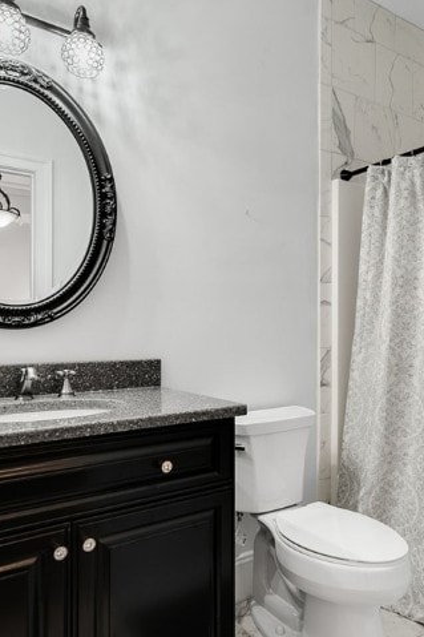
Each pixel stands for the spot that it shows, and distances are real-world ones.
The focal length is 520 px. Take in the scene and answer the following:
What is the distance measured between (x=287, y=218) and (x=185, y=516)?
4.37 feet

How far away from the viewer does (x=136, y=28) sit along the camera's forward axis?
1.82 metres

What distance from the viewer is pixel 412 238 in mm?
2072

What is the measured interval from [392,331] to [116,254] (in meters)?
1.15

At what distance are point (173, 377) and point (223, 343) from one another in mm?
251

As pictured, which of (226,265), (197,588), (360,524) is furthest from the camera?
(226,265)

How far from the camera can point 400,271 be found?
81.9 inches

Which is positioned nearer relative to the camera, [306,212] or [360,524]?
[360,524]

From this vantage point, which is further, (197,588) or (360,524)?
(360,524)

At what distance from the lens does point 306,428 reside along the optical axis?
6.38 feet

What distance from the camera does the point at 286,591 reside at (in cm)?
187

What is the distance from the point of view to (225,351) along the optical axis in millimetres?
2024

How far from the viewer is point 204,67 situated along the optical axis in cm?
197

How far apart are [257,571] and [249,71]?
1975 millimetres

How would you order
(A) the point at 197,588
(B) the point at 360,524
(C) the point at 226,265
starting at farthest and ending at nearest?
(C) the point at 226,265
(B) the point at 360,524
(A) the point at 197,588

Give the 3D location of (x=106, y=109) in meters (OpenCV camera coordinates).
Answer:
(-0.35, -0.70, 1.76)

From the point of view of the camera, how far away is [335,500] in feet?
7.70

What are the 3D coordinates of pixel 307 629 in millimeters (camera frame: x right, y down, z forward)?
(317, 1024, 1678)

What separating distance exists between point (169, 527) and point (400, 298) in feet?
4.35

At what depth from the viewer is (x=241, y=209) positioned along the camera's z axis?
2065 mm

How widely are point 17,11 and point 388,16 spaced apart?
191cm

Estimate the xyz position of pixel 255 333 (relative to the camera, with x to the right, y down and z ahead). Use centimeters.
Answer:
(18, 6, 211)
